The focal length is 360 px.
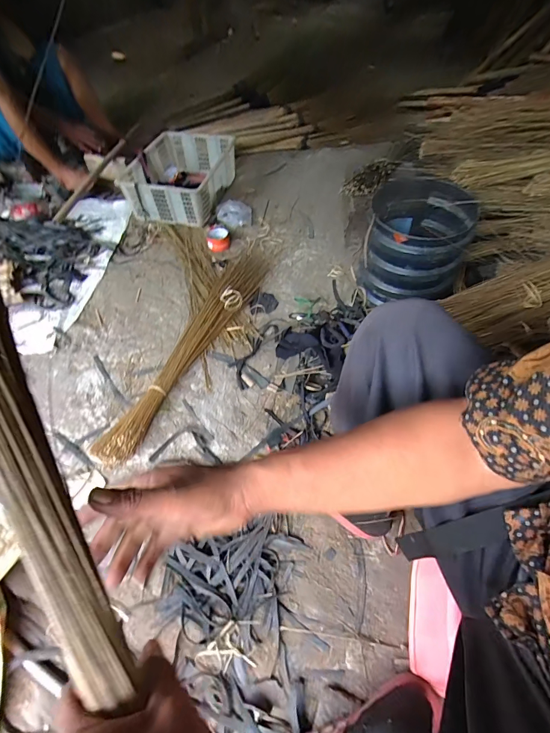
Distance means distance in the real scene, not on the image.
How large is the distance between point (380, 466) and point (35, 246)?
133.1 centimetres

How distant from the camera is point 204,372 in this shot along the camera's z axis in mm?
950

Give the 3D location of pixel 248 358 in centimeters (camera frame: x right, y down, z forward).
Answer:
(-7.4, -2.2, 97.9)

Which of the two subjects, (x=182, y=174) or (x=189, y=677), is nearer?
(x=189, y=677)

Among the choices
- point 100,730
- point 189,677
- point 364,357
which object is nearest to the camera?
point 100,730

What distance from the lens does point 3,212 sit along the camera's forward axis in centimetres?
124.8

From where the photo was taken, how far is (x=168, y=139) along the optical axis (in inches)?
54.82

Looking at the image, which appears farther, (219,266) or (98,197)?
(98,197)

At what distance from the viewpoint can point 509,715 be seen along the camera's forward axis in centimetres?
34.7

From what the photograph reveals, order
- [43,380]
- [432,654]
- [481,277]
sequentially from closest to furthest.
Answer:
[432,654], [43,380], [481,277]

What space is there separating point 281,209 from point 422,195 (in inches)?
21.86

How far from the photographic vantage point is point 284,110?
5.370 ft

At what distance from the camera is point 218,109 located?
5.901 feet

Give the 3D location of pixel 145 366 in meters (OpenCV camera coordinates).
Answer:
(-0.349, -0.001, 0.961)

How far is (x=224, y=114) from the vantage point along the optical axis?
181.7cm

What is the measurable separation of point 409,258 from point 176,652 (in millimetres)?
936

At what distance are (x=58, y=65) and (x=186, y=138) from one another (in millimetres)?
466

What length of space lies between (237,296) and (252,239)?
13.18 inches

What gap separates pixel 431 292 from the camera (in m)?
0.93

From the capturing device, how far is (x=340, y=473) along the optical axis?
0.33m

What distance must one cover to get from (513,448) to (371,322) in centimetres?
21.7

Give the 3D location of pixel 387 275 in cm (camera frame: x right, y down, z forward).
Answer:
(28.6, -23.1, 90.1)

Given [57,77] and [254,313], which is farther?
[57,77]
